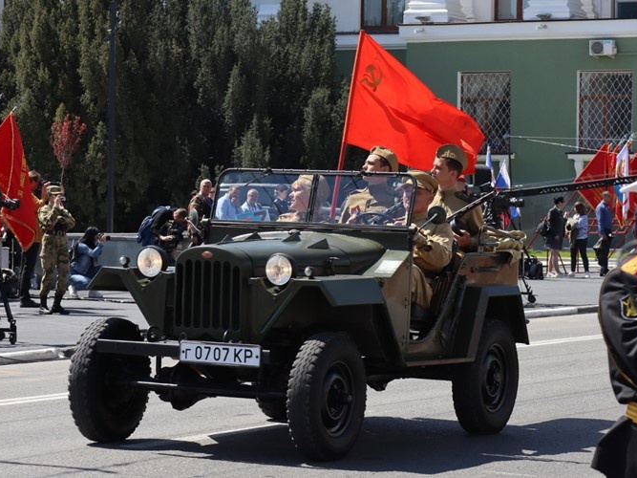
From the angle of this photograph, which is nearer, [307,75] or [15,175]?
[15,175]

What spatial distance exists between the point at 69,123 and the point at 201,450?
85.1ft

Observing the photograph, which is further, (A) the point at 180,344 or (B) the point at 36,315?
(B) the point at 36,315

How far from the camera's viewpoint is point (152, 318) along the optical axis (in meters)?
9.75

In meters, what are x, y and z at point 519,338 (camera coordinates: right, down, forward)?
(1.51, 0.75, 11.43)

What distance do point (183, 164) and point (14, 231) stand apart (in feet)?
50.5

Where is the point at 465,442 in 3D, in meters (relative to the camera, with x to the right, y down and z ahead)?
(1.01, 1.39, 10.39)

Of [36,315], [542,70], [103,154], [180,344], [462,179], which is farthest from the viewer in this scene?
[542,70]

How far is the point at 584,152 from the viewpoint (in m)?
41.2

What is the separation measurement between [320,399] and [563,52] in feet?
111

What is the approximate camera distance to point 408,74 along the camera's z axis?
53.6 feet

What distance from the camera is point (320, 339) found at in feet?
29.7

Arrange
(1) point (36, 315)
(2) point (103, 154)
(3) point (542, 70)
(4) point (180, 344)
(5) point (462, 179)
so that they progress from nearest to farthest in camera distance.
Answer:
1. (4) point (180, 344)
2. (5) point (462, 179)
3. (1) point (36, 315)
4. (2) point (103, 154)
5. (3) point (542, 70)

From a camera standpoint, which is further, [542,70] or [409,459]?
[542,70]

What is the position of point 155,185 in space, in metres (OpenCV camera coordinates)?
(-4.01, -1.30, 37.07)

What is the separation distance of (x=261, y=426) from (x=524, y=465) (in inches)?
87.0

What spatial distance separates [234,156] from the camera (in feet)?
122

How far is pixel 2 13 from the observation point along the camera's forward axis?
39.2 m

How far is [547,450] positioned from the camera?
9977 mm

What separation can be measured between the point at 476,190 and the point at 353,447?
9.50m

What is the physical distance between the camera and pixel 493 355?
10.9m

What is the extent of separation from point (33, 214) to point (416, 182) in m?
12.0

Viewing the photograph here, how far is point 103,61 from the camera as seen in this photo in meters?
35.0
